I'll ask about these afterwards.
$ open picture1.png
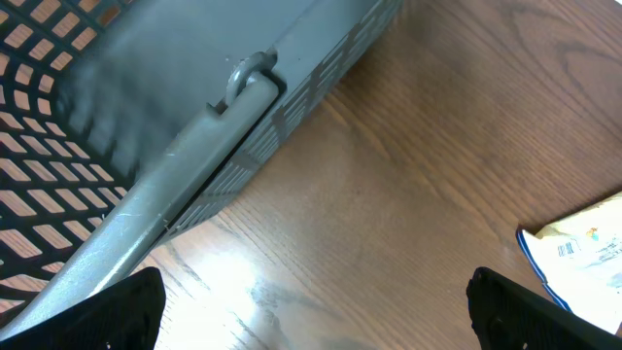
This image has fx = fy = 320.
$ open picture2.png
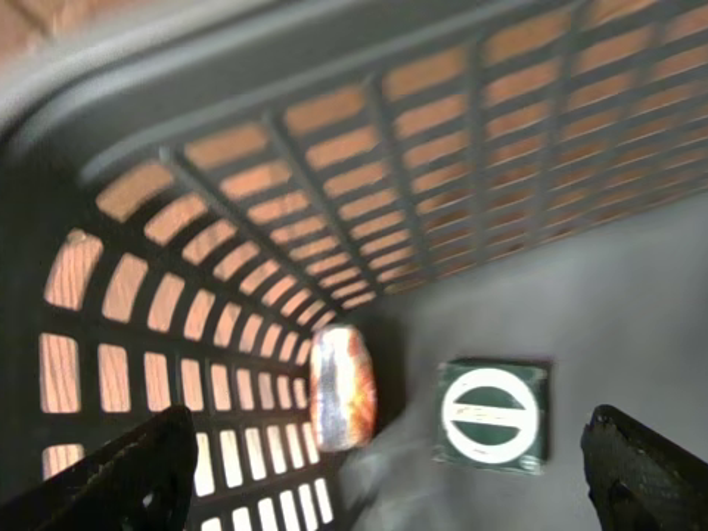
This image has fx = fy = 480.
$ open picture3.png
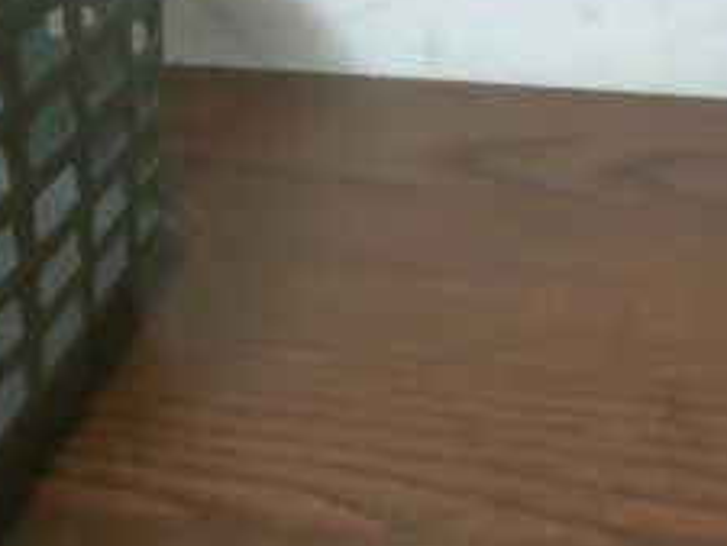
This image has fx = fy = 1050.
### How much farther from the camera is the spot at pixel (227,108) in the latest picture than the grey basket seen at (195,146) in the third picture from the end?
44.6 centimetres

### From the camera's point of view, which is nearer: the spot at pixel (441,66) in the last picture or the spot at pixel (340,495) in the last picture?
The spot at pixel (340,495) in the last picture

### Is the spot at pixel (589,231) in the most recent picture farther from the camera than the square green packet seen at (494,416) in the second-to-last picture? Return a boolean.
True

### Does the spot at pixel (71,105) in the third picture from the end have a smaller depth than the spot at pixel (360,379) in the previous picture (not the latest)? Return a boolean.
False

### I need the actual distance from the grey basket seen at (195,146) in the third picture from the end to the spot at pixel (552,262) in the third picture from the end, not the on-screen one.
38.5 centimetres

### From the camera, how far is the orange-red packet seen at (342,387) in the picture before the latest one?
29.4 centimetres

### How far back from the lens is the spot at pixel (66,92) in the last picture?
30.2 centimetres

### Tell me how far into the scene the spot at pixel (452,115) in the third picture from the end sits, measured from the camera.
38.3 centimetres

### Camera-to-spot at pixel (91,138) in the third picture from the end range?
36.0 centimetres

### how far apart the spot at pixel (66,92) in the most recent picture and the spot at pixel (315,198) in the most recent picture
20.7 centimetres

